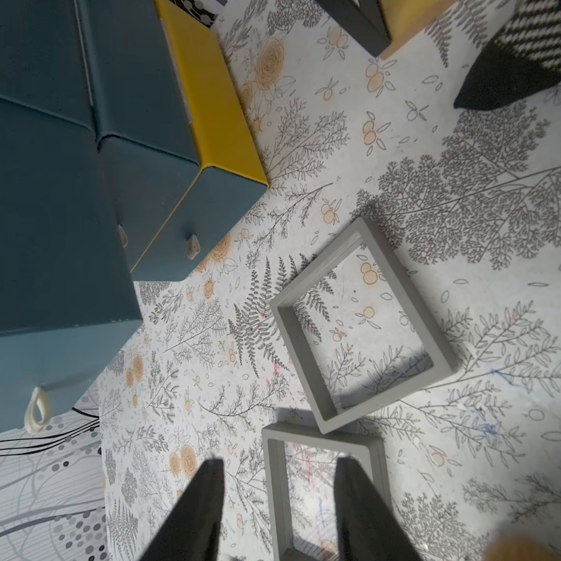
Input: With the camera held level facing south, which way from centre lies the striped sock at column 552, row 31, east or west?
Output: west
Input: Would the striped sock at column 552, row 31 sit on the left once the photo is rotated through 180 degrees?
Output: yes
